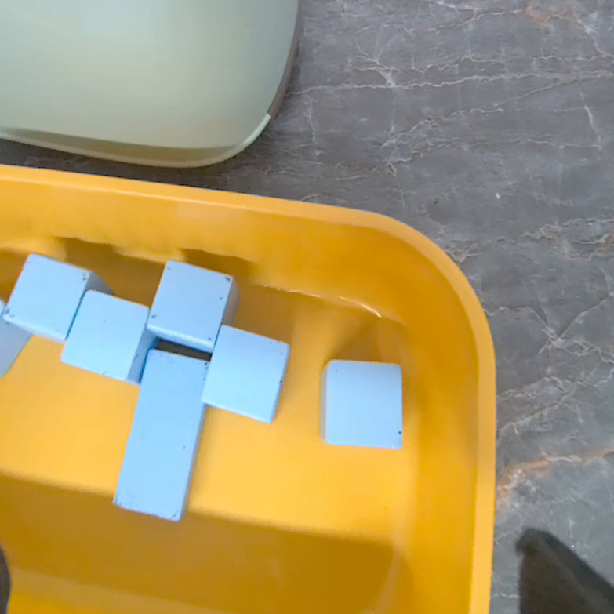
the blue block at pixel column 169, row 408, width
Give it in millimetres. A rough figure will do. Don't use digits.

twenty-eight millimetres

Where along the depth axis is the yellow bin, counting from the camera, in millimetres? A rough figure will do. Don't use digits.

two hundred fourteen millimetres

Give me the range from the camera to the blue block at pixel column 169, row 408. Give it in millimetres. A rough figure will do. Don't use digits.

two hundred twenty-three millimetres

